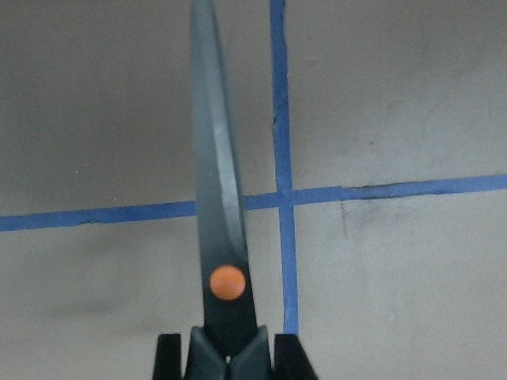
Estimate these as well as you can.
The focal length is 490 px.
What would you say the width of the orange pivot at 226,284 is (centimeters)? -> Roughly 1.0 centimeters.
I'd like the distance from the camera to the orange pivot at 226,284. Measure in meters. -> 0.143 meters from the camera.
